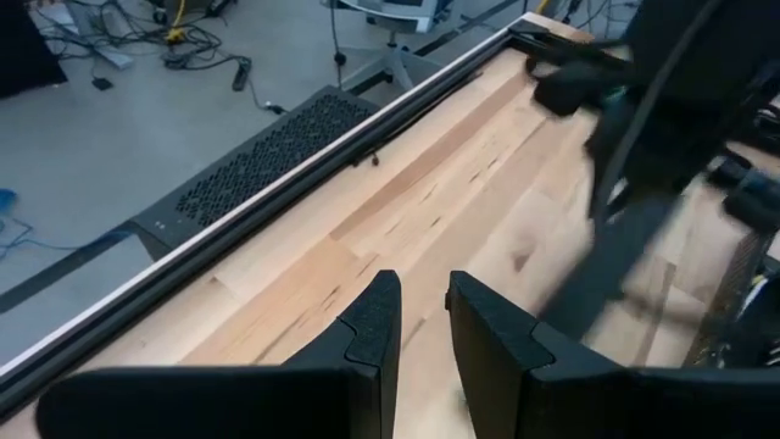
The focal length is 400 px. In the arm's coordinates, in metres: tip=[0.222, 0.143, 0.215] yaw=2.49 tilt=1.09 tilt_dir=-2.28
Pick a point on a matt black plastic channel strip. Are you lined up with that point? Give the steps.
Matt black plastic channel strip: pixel (53, 361)
Spot straight below the gripper: below the picture
Error right in the picture: about -0.242 m
Error up in the picture: about 0.059 m
Picture right, in the arm's axes = (cos(yaw), sin(yaw)) = (cos(2.49), sin(2.49)) = (-0.795, 0.606)
Picture up, in the arm's axes = (-sin(yaw), cos(yaw)) = (-0.606, -0.795)
Move = error right * picture right + error up * picture up = -0.242 * (-0.795, 0.606) + 0.059 * (-0.606, -0.795) = (0.157, -0.194) m
Target = tip + move = (0.222, 0.143) + (0.157, -0.194) = (0.379, -0.051) m
Length of the move = sqrt(0.157^2 + (-0.194)^2) = 0.250 m
Lined up (within 0.02 m)? 0.250 >= 0.02, so no
